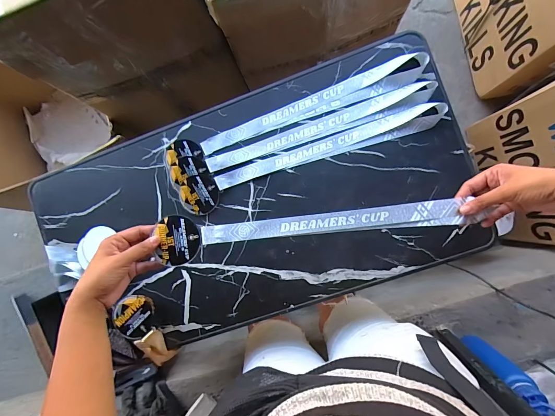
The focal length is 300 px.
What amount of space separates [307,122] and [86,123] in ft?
3.576

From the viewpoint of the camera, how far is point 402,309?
890 mm

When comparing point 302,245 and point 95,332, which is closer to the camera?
point 95,332

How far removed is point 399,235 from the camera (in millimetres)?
520

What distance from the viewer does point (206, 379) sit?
2.984 feet

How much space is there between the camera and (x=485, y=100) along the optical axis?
1.136 meters

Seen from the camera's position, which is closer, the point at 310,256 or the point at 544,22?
the point at 310,256

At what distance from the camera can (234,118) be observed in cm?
54.8

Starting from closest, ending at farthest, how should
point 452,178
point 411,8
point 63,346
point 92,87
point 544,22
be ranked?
point 63,346 → point 452,178 → point 92,87 → point 544,22 → point 411,8

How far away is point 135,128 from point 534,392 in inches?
45.72

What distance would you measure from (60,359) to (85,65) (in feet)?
1.847

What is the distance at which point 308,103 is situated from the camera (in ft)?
1.737

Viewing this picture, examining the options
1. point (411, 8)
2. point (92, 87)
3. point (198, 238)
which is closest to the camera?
point (198, 238)

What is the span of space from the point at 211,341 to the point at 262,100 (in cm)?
91.0

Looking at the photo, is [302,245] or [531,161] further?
[531,161]

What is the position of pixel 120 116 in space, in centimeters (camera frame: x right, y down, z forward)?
(-43.7, -25.5, 83.4)

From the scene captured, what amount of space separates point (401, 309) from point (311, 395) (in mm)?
681

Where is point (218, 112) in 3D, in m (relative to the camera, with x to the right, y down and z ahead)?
(-0.107, -0.175, 0.546)

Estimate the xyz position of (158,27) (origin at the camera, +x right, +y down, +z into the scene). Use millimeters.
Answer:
(-243, -369, 612)

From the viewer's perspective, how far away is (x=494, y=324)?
2.755ft

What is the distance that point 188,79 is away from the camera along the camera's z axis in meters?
0.750

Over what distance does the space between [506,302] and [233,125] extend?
869 mm

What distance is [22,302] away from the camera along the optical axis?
34.74 inches
